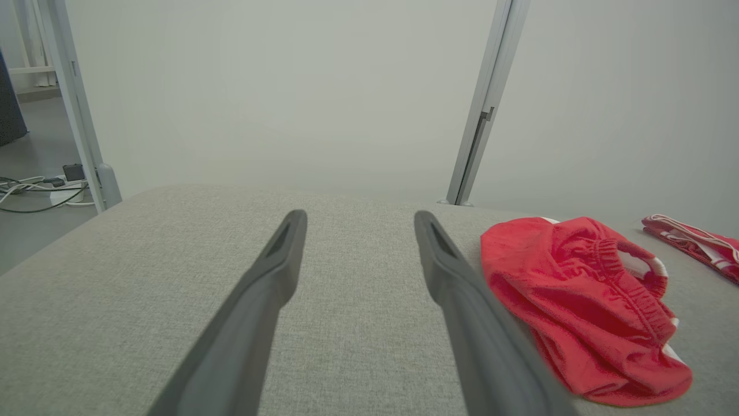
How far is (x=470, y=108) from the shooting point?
2.240 ft

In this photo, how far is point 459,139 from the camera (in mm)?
717

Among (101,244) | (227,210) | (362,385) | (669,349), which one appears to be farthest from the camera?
(227,210)

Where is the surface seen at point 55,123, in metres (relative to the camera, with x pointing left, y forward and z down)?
(2.046, 1.719, -0.511)

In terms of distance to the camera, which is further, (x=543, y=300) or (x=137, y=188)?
(x=137, y=188)

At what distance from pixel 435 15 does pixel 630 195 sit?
2.414 feet

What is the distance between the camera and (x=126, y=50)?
63.4cm

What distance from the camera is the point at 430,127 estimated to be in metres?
0.705

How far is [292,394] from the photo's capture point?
0.617 ft

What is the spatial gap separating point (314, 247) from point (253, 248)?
0.067 metres

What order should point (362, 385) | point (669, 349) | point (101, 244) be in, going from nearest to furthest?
1. point (362, 385)
2. point (669, 349)
3. point (101, 244)

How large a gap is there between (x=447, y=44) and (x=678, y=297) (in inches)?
23.25

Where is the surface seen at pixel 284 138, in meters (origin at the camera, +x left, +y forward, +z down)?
(0.217, 0.725, -0.160)

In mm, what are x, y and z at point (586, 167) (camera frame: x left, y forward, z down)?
(-588, 741, -90)

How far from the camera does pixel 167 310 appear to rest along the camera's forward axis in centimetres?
23.3

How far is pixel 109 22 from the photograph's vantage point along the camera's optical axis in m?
0.607

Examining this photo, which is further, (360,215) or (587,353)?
(360,215)

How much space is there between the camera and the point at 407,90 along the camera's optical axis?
667mm

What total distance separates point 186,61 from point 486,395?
83.1 centimetres

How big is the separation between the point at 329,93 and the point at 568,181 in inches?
26.91

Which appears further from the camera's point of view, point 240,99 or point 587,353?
point 240,99

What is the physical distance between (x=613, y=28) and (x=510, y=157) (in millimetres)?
353

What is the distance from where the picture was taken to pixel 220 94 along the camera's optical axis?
678mm
